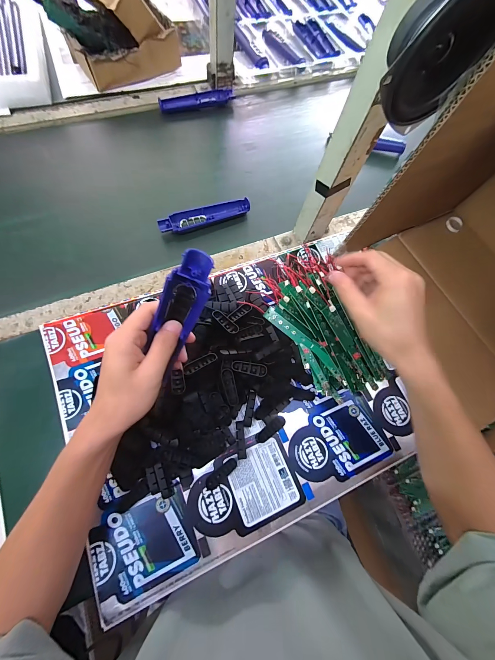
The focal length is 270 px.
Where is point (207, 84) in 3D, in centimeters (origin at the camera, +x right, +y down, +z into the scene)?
(-9.3, -57.5, 62.4)

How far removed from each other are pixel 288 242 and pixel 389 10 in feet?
0.977

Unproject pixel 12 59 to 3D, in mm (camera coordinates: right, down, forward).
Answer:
(-488, -561, 549)

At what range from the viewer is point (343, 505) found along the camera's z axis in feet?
2.590

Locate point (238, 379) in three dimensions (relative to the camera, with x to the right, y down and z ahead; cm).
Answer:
(-1.2, 7.1, 38.3)

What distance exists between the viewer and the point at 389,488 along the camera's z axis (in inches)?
25.18

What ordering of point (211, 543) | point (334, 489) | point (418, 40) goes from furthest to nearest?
point (211, 543), point (334, 489), point (418, 40)

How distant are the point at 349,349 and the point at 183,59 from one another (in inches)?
29.81

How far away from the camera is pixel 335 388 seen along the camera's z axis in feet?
1.355

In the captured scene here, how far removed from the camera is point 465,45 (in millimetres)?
225

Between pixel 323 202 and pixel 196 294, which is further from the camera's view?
pixel 323 202

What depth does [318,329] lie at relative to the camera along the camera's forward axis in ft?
1.252

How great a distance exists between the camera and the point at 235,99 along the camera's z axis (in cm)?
64.3

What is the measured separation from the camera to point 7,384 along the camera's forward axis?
1.221 ft

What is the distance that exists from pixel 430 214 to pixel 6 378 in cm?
76.7

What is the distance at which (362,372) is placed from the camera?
391 millimetres

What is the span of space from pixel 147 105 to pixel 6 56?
30.0cm

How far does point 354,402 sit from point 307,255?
264 millimetres

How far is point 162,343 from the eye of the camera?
26.1 centimetres

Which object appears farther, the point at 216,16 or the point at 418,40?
the point at 216,16

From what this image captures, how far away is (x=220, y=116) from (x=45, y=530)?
80.1cm

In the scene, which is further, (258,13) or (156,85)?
(258,13)

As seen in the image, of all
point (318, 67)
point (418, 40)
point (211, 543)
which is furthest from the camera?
point (318, 67)
